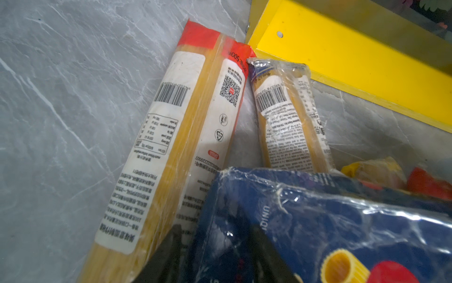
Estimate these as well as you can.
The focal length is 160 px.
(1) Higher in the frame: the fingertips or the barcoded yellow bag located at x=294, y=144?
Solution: the barcoded yellow bag located at x=294, y=144
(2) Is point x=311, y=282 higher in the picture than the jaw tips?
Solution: no
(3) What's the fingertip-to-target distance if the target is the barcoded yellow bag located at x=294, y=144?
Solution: about 11.0 centimetres
